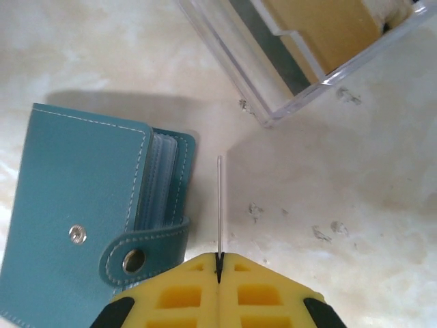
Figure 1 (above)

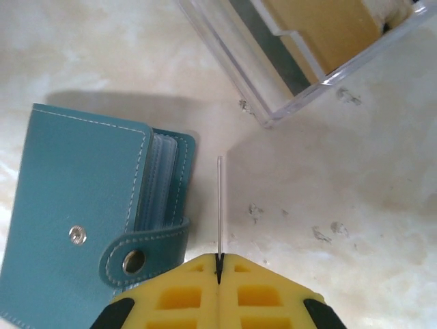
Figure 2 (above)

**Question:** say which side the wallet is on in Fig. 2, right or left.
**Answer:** left

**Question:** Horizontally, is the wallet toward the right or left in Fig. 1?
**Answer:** left

